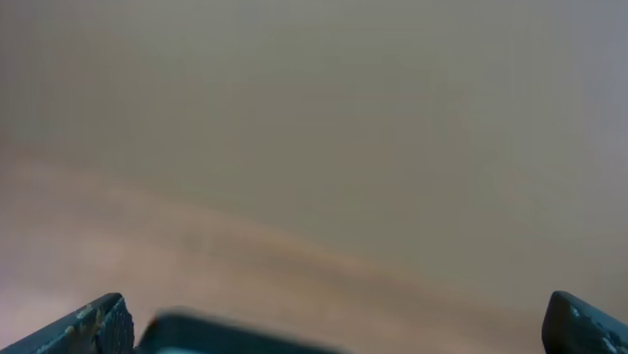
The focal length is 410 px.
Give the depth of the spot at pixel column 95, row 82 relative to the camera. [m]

0.585 metres.

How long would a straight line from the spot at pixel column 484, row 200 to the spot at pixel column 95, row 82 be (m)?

0.592 metres.

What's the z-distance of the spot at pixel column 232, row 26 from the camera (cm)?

55.6 centimetres.

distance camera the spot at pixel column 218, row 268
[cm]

51.5 centimetres.

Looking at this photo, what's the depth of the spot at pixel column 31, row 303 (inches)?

14.8 inches.

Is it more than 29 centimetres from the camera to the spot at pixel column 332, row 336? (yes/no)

Yes.

